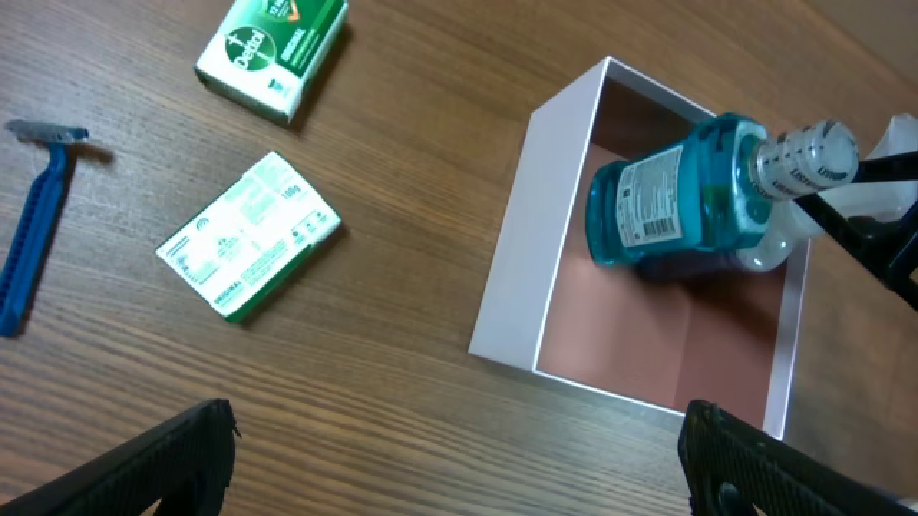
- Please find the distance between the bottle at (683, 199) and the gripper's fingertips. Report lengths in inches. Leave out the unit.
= 9
